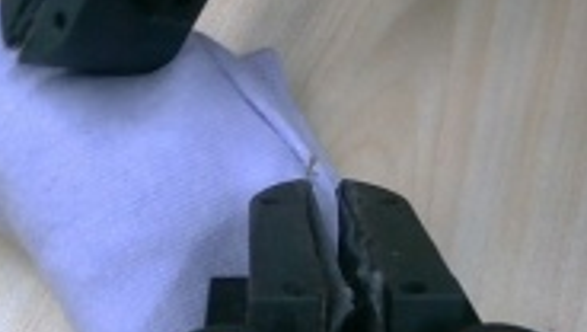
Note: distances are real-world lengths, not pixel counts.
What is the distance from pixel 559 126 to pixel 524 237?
0.028 m

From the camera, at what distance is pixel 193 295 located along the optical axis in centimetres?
9.6

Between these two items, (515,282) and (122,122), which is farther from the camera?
(515,282)

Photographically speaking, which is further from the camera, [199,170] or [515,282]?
[515,282]

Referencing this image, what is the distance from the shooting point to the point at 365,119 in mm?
146

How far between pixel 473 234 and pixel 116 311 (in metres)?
0.073

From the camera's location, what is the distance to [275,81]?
0.130m

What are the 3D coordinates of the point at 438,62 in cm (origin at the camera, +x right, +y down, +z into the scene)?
(3.2, -2.2, 15.4)

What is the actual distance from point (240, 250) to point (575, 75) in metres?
0.093

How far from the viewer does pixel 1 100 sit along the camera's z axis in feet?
0.324

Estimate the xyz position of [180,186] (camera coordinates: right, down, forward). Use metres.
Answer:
(-0.016, 0.003, 0.099)

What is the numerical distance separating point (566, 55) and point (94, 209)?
0.112m

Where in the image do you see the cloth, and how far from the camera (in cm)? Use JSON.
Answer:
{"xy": [119, 167], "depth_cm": 9.7}

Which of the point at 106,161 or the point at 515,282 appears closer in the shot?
the point at 106,161

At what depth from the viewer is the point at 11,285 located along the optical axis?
0.409ft

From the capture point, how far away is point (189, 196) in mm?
99

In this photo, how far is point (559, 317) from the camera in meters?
0.129

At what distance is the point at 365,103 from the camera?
14.8cm
